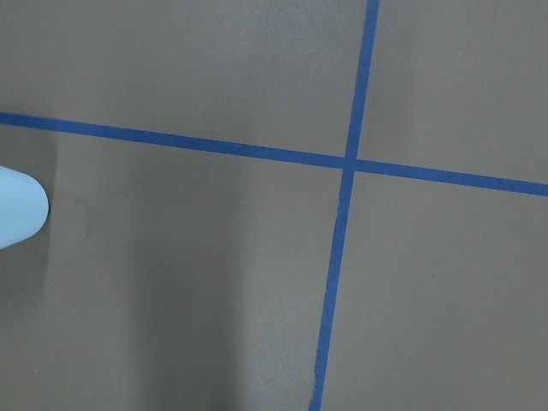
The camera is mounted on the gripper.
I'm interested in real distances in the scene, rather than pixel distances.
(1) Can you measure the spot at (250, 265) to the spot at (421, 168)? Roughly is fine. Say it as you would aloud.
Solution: One hundred sixty-seven millimetres.
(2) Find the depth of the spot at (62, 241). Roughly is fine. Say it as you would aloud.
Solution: Three hundred thirty-six millimetres.
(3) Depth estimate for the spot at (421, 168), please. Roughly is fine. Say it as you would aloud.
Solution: Three hundred thirty-three millimetres.
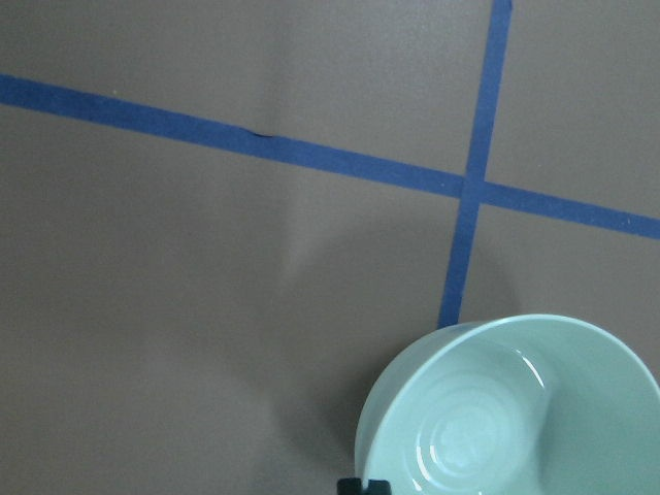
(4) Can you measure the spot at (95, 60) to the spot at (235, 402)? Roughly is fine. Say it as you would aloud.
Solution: One hundred thirty-four millimetres.
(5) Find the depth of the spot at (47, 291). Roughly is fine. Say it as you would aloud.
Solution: One hundred sixty-seven millimetres.
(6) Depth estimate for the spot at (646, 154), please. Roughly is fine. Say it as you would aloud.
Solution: Two hundred twenty-three millimetres.
